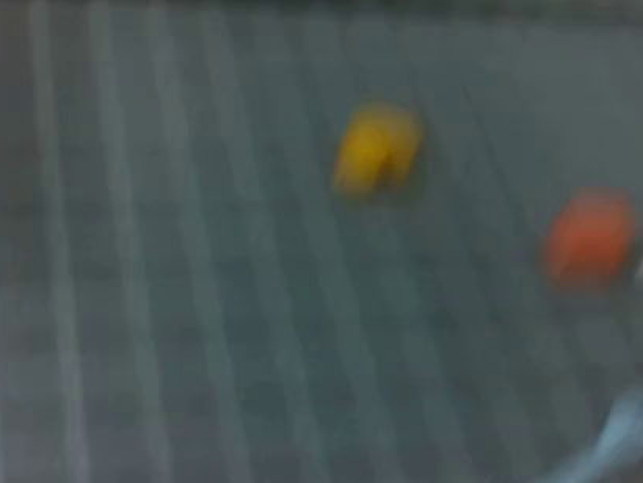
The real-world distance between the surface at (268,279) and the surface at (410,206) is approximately 12 cm.
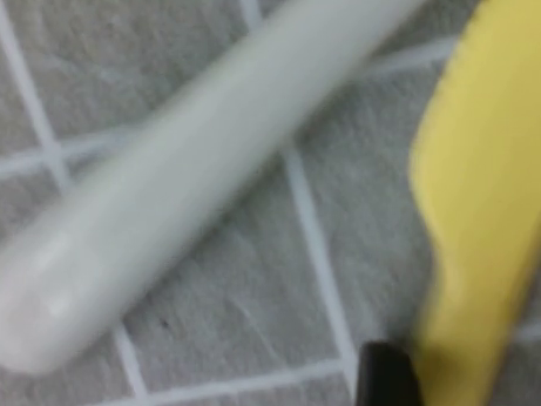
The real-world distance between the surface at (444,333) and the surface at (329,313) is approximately 2 cm.
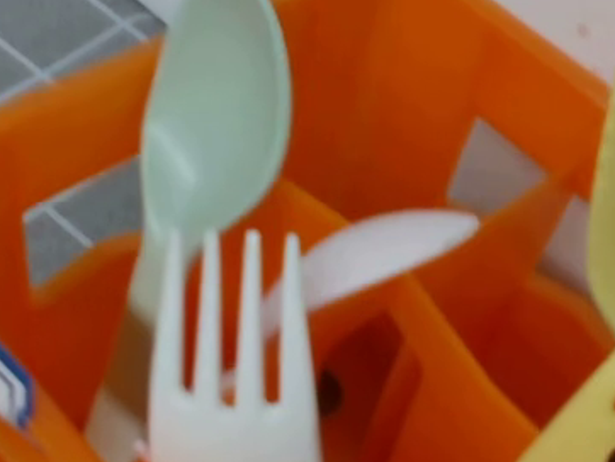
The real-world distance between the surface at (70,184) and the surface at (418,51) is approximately 9 cm.
